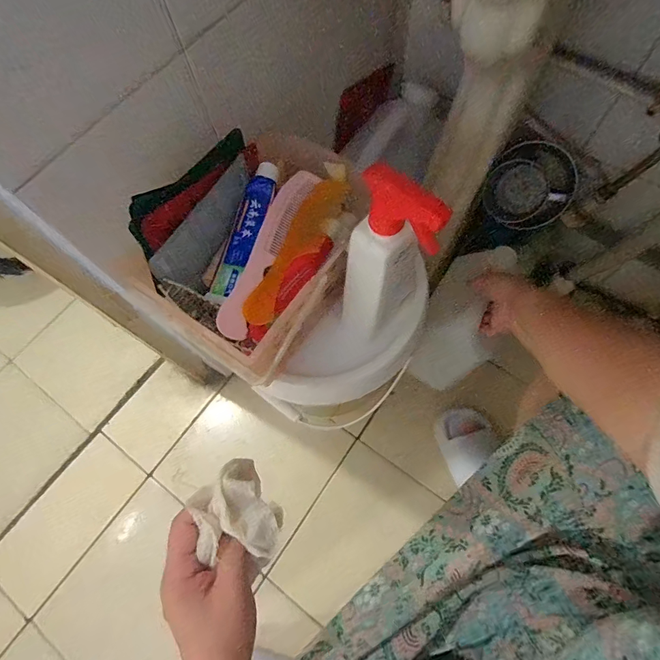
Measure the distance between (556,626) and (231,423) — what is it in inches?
24.33

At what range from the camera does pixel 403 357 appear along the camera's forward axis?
50.3cm

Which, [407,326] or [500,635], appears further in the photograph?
[407,326]

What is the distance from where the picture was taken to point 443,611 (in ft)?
1.138

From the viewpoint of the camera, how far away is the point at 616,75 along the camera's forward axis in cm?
53.5

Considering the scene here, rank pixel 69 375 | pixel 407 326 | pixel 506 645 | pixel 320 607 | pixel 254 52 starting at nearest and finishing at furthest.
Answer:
pixel 506 645 → pixel 407 326 → pixel 254 52 → pixel 320 607 → pixel 69 375

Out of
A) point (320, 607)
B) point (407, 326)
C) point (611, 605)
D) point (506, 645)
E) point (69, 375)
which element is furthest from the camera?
point (69, 375)

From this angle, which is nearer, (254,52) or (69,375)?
(254,52)

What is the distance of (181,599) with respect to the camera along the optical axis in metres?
0.260

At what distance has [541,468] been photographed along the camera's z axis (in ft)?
1.175

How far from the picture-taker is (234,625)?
259 mm

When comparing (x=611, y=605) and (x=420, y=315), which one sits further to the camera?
(x=420, y=315)

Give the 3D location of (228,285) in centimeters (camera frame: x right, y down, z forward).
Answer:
(-10.9, -4.8, 40.9)

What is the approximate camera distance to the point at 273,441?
31.35 inches

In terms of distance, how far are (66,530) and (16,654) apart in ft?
0.647

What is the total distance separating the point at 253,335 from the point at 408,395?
1.591 feet

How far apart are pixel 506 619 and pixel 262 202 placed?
0.483 metres

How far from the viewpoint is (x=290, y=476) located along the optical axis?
30.68 inches

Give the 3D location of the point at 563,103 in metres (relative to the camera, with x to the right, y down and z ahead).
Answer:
(0.375, -0.363, 0.613)

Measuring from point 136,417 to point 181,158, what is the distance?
22.93 inches

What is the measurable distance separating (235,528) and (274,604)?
51.9cm

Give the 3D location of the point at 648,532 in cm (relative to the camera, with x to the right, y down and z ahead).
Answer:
(29.0, 18.4, 34.8)

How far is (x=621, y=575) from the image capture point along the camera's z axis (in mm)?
337
